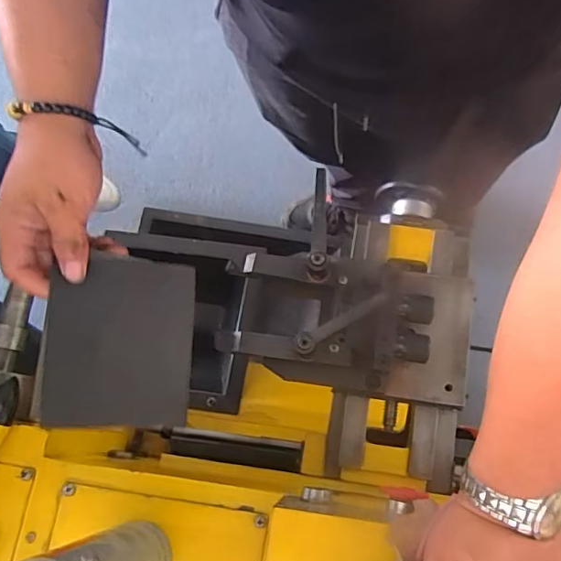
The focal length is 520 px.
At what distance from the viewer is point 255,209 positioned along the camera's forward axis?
4.501 ft

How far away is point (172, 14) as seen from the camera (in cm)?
149.8

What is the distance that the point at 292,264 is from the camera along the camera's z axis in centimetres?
57.4

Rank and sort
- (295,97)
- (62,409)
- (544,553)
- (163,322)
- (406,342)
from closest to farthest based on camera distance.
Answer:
1. (544,553)
2. (62,409)
3. (163,322)
4. (406,342)
5. (295,97)

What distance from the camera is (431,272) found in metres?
0.62

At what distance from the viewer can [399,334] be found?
54.0 centimetres

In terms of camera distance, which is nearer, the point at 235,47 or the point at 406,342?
the point at 406,342

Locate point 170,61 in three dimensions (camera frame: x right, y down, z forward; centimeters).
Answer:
(-29.0, -59.0, 150.9)

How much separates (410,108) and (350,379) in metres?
0.29

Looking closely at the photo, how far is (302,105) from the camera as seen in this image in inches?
24.75

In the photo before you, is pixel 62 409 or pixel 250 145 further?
pixel 250 145

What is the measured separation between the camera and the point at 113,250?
455 millimetres

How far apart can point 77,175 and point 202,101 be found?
1.15 metres

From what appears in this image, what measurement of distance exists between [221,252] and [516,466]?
765mm

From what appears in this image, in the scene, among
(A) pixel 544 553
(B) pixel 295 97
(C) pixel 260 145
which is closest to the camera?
(A) pixel 544 553

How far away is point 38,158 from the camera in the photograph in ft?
1.29

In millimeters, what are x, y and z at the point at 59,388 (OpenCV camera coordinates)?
(-160, 80, 386)

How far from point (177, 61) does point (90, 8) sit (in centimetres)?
117.2

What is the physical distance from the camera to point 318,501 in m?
0.42

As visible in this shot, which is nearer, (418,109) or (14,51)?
(14,51)

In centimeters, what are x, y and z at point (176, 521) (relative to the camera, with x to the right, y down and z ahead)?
(-9.3, 21.8, 45.7)

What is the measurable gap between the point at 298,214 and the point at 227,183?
21.9 cm

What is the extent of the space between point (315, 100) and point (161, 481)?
433 millimetres
